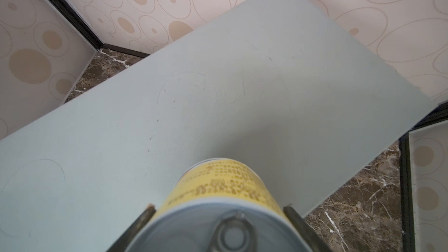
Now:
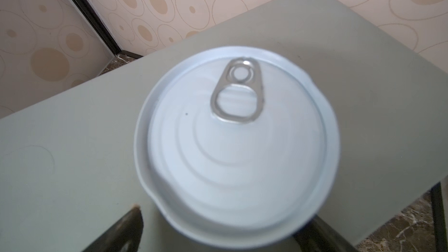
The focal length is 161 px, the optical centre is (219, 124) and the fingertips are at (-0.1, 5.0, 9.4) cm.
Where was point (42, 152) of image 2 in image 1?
[51, 164]
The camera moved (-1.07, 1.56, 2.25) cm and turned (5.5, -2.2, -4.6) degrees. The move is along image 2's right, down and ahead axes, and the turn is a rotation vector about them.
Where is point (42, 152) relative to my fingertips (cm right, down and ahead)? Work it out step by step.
In image 1: (51, 164)
Lens distortion: small
Without the rotation = (51, 164) rotated by (-5.5, 2.2, 4.6) degrees = (56, 166)
Parallax in x = 56 - 42 = 14 px
Pixels from centre = 56 - 219 = -163 px
Depth = (focal length * move right - pixels from centre * move ahead) / parallax = (161 * (-1.07) - (-163) * 2.25) / 14 = (-172.27 - (-366.75)) / 14 = 194.48 / 14 = 13.9 cm
Right of the camera = (x - centre x) * depth / focal length = (42 - 219) * 13.9 / 161 = -15.3 cm
Down from the camera = (y - centre y) * depth / focal length = (152 - 124) * 13.9 / 161 = 2.4 cm
From the fingertips = (right, down, depth) - fingertips = (-15.3, 2.4, 13.9) - (-0.1, 5.0, 9.4) = (-15.2, -2.6, 4.5) cm
Between the fingers? no
